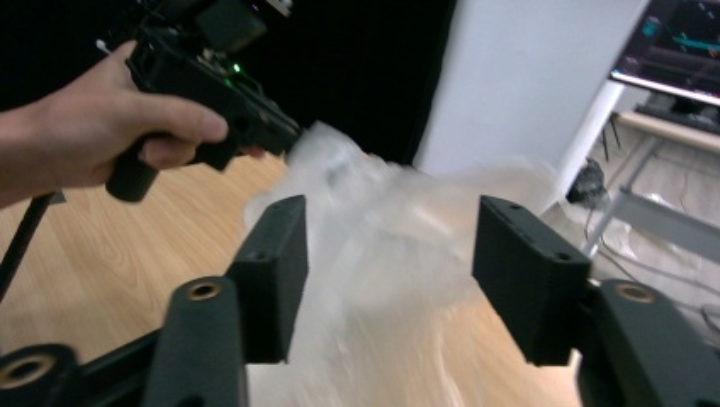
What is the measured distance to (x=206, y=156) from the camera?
0.227 m

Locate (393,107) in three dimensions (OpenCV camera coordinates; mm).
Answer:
(165, -455, 1733)

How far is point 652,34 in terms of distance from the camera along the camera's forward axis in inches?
55.15

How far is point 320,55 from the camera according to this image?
149.4cm

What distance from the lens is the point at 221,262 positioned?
416 mm

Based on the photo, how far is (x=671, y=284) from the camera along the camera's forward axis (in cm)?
175.4

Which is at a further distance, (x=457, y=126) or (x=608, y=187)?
(x=608, y=187)

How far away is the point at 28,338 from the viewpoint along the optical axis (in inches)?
11.65

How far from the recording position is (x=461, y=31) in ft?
5.754

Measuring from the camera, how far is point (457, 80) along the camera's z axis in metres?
1.850

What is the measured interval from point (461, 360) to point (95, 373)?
14.28 inches

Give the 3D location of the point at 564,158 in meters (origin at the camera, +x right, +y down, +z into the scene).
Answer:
(0.978, -0.217, 1.735)

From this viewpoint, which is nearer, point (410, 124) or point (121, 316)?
point (121, 316)

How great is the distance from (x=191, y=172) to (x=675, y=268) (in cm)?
234.2

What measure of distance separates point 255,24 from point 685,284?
7.641ft

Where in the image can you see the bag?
(381, 221)

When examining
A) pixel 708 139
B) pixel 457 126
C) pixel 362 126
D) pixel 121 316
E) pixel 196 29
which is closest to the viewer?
pixel 196 29

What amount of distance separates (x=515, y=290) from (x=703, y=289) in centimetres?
237.9
